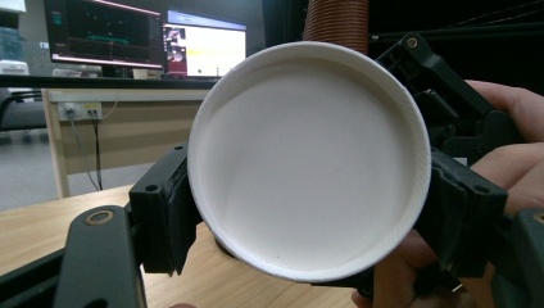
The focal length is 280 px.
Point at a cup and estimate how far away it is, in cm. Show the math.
Location: (308, 159)
Opposite edges: (224, 77), (394, 247)
Apparent size = √((394 − 224)² + (247 − 77)²) = 240 px
True size ≈ 7.0 cm
Distance = focal length × true size ÷ apparent size = 280 × 7.0 ÷ 240 = 8.2 cm
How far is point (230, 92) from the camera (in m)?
0.089
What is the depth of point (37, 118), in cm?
298.2
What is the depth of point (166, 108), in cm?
156.9
